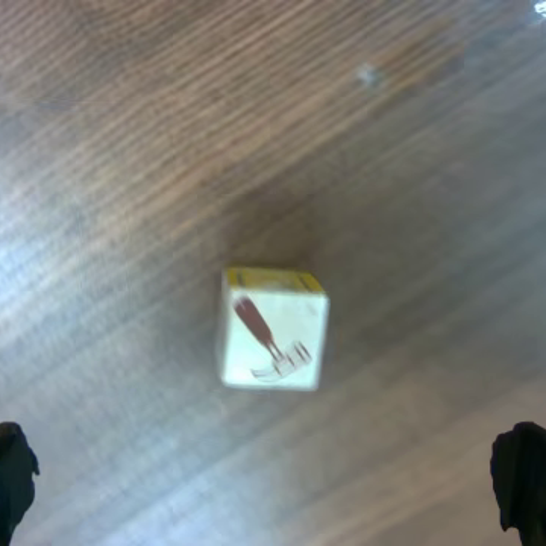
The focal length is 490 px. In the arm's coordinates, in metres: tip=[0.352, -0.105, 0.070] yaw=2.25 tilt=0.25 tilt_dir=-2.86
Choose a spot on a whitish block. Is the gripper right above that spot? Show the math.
Whitish block: at (275, 301)
Where the gripper would land: (250, 348)
Error right in the picture ≈ 0.008 m
Error up in the picture ≈ 0.014 m
Picture right, in the arm's axes = (cos(yaw), sin(yaw)) = (cos(2.25), sin(2.25)) = (-0.628, 0.778)
Picture up, in the arm's axes = (-sin(yaw), cos(yaw)) = (-0.778, -0.628)
Move = error right × picture right + error up × picture up = 0.008 × (-0.628, 0.778) + 0.014 × (-0.778, -0.628) = (-0.016, -0.003) m
Target = tip + move = (0.352, -0.105) + (-0.016, -0.003) = (0.336, -0.108) m
Length of the move = √((-0.016)² + (-0.003)²) = 0.016 m
Lined up (within 0.02 m)? 0.016 < 0.02, so yes
